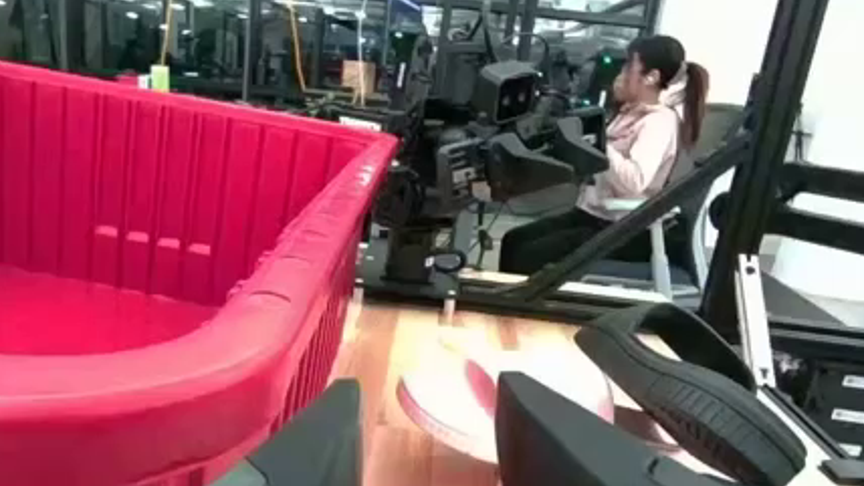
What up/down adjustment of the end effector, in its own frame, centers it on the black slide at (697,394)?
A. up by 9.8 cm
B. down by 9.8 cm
B

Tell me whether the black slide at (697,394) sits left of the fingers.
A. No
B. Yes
A

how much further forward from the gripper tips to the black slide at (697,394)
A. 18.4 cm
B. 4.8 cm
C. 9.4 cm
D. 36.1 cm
A

